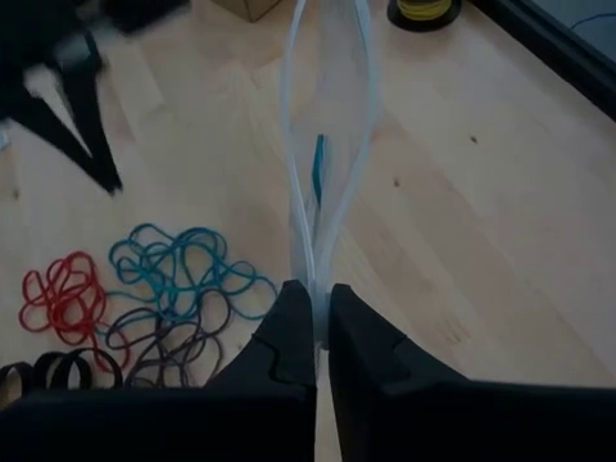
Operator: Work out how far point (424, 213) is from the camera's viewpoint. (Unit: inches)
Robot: 12.7 in
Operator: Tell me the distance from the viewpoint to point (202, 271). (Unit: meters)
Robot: 0.329 m
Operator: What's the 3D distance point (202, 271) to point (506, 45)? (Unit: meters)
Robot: 0.325 m
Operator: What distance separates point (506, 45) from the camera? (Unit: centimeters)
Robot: 37.6 cm
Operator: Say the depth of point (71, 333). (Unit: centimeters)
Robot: 32.1 cm
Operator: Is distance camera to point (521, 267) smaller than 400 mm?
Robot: yes
